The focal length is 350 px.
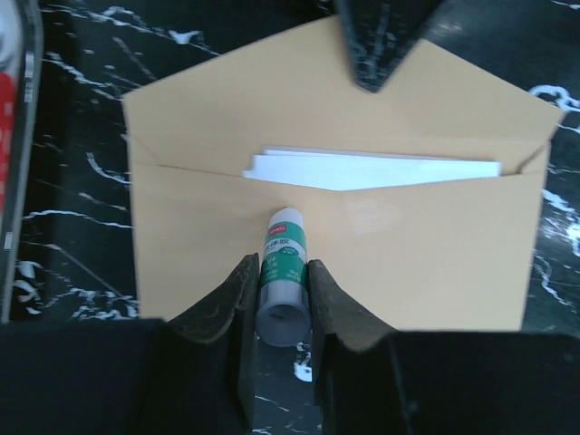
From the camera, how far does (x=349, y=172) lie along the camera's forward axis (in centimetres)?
18.6

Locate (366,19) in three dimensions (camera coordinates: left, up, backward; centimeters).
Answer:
(-3.0, 7.9, -13.8)

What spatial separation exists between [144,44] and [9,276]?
136mm

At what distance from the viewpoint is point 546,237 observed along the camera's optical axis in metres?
0.20

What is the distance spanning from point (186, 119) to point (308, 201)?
75 mm

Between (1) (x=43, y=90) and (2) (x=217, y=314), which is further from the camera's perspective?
(1) (x=43, y=90)

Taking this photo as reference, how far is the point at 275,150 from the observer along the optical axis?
0.18 meters

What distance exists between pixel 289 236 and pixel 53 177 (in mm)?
128

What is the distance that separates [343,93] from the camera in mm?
179

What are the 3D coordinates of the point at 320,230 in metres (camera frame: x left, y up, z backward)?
(-0.016, -0.005, -0.191)

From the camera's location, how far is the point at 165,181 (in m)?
0.18

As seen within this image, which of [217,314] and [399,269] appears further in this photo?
[399,269]

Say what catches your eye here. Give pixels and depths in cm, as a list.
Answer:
- glue stick (286,237): 15.0 cm
- envelope (408,245): 19.5 cm

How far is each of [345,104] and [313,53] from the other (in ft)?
0.10

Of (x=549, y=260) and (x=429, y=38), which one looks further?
(x=549, y=260)

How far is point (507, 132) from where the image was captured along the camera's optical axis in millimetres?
186

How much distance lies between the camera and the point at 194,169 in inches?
7.16

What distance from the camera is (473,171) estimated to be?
0.19 metres
